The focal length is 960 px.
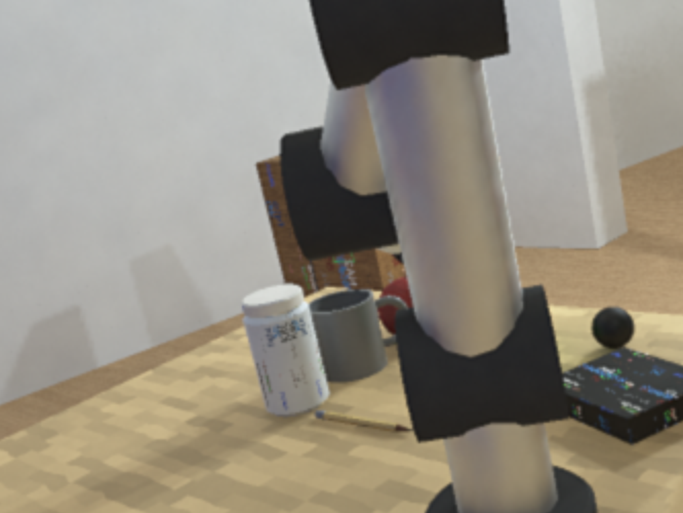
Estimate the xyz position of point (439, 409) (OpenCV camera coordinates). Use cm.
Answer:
(6.2, 9.6, 60.4)

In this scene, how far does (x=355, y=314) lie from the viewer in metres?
1.03

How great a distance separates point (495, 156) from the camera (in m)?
0.56

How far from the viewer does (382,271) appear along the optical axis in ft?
8.43

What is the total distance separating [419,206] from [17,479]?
0.63 m

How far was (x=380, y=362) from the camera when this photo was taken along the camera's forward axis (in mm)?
1058

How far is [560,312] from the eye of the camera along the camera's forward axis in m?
1.11

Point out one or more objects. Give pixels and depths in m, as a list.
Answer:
- ball (612,327): 0.952 m
- jar (284,351): 0.964 m

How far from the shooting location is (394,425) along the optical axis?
89.3cm

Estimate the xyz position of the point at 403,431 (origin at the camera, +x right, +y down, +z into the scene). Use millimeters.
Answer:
(58, 164, 894)

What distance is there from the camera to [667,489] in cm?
69.9

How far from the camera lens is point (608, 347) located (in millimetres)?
968
